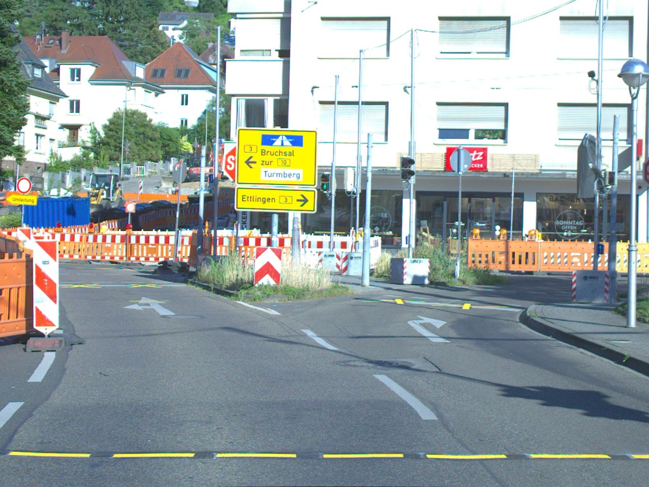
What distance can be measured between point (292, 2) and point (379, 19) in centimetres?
336

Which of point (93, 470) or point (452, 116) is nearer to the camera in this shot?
point (93, 470)

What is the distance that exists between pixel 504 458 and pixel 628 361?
696 centimetres

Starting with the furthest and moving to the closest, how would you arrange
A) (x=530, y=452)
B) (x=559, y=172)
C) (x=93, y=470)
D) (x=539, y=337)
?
(x=559, y=172)
(x=539, y=337)
(x=530, y=452)
(x=93, y=470)

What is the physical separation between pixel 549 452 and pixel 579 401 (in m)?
2.91

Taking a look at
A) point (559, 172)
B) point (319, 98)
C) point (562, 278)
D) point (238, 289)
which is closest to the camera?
point (238, 289)

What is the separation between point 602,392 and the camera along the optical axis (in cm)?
1278

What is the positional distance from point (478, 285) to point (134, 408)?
882 inches

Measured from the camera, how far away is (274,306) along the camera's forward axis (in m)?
24.8

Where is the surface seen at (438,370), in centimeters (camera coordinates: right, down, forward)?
(120, 132, 1462)

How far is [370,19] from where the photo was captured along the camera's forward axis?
4954 cm

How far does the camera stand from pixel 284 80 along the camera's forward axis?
166 ft

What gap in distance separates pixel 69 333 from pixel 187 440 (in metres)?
9.13

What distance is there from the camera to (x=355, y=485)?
322 inches

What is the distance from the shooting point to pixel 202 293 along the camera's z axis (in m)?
28.1

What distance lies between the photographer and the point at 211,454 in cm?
927

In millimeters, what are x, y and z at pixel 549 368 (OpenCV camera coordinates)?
(2440, 1351, 15101)

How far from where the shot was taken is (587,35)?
48129 mm

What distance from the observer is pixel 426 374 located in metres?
14.1

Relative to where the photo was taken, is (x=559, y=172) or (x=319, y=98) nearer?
(x=559, y=172)

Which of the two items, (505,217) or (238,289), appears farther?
(505,217)

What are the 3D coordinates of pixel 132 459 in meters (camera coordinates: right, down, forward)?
(-1.23, 1.37, 8.89)

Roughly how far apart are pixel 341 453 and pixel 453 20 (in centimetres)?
4097
